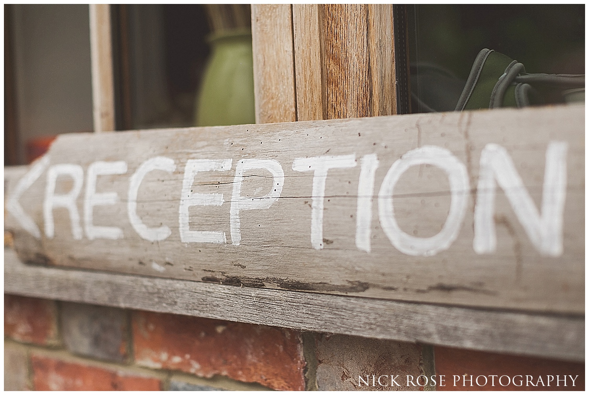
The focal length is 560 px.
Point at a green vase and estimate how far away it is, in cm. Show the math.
Position in the image: (227, 82)
Endpoints: (220, 124), (235, 31)
Apparent size = sqrt((235 - 220)**2 + (124 - 31)**2) = 94 px
Actual size ~ 18.0 cm
Distance = focal length * actual size / apparent size = 560 * 18.0 / 94 = 107.2 cm
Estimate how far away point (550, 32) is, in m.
0.724
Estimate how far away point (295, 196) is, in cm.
67.8
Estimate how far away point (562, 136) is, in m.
0.575
